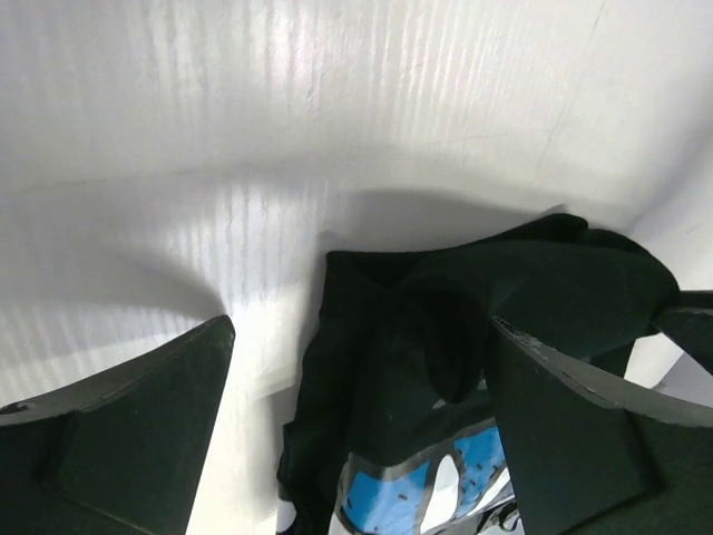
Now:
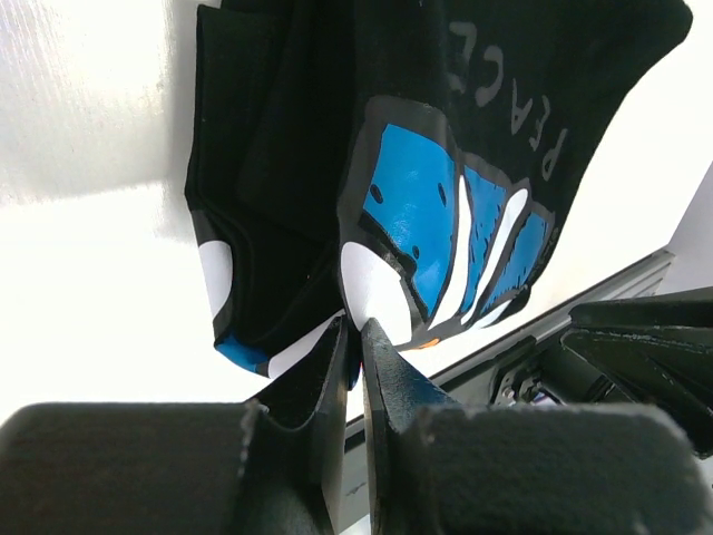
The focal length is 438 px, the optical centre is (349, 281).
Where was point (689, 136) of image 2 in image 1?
hidden
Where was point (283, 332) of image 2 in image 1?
out of view
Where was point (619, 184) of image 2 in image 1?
hidden
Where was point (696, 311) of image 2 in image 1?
out of view
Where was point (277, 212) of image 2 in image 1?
out of view
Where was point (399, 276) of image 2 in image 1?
out of view
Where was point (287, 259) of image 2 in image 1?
out of view
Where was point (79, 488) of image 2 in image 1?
on the gripper
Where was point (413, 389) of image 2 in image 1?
on the gripper
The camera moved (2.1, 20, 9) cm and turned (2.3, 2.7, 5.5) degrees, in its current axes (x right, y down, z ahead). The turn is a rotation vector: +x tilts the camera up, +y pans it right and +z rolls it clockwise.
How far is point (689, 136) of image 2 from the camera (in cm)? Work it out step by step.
In image 1: hidden, so can't triangulate
Estimated depth: about 45.3 cm
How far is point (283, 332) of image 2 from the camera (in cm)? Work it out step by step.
In image 1: out of view, so can't triangulate
Estimated depth: about 16.7 cm
